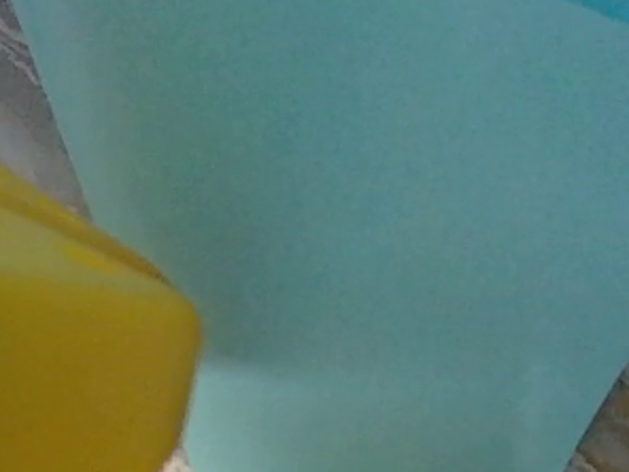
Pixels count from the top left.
- the surface at [349, 366] camera depth: 8.6 cm.
- the surface at [345, 137] observed depth: 8.4 cm.
- the surface at [18, 158] depth: 10.6 cm.
- range to the surface at [134, 47]: 9.4 cm.
- the surface at [349, 366]–the surface at [134, 47] distance: 4.3 cm.
- the surface at [298, 366] depth: 8.9 cm.
- the surface at [77, 98] observed depth: 10.0 cm.
